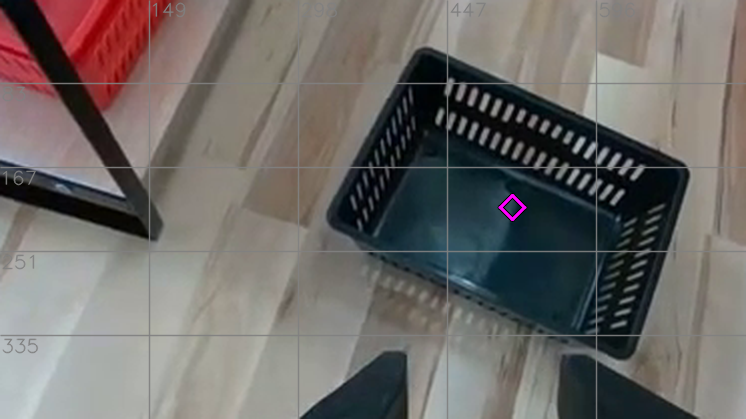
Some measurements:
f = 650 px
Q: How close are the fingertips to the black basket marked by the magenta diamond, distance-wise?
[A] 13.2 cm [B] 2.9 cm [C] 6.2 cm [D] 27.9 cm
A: [D] 27.9 cm
